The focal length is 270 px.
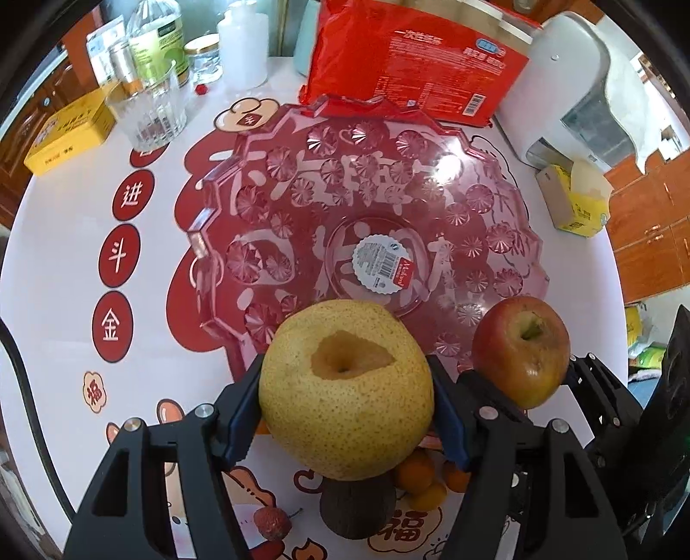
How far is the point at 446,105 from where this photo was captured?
0.258 meters

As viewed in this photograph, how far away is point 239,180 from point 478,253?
212mm

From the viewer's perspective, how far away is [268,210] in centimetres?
18.5

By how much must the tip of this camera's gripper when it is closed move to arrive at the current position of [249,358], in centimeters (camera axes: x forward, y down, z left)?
(-0.2, 0.0, 4.9)

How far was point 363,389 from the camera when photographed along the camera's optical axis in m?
0.074

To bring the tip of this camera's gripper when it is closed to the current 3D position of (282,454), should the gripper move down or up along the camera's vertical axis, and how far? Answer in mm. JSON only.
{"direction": "down", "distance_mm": 93}

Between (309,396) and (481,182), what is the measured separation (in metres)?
0.241

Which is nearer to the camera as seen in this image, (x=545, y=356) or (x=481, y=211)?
(x=545, y=356)

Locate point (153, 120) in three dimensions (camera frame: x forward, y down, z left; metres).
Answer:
(0.180, -0.180, 0.199)

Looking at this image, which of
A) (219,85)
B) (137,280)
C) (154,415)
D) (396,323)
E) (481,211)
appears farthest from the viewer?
(219,85)

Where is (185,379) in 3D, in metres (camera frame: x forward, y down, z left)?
(0.175, 0.069, 0.125)

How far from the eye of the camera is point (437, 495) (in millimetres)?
165

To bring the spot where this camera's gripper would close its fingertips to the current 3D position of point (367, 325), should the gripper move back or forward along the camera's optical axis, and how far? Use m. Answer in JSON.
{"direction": "back", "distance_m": 0.038}

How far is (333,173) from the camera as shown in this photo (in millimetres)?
216

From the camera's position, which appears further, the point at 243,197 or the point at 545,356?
the point at 243,197

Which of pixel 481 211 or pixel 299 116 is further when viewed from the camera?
pixel 481 211

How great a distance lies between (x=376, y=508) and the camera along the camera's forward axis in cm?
13.7

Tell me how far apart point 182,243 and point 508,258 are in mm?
289

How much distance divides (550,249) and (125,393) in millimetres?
521

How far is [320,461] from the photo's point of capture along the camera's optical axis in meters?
0.072

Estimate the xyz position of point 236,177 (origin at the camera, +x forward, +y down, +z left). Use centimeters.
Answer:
(15.6, -7.7, 7.2)

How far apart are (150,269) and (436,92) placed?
35.7cm

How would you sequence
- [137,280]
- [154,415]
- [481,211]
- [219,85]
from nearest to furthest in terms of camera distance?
[154,415] → [137,280] → [481,211] → [219,85]

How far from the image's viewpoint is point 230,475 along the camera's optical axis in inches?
6.41

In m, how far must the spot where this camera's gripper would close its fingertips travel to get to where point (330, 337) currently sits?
0.046

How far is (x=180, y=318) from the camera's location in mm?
185

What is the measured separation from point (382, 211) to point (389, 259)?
0.049 m
